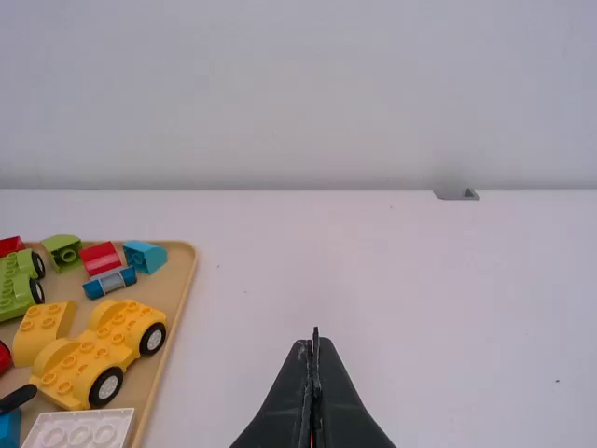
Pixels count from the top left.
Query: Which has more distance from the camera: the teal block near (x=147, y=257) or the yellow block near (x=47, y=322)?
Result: The teal block.
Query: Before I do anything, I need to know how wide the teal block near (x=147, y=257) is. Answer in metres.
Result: Around 0.03 metres.
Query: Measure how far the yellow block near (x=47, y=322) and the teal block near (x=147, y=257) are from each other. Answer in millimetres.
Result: Around 107 millimetres.
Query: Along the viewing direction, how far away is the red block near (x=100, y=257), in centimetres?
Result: Around 38 centimetres.
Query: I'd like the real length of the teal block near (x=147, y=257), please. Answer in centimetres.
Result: Around 5 centimetres.
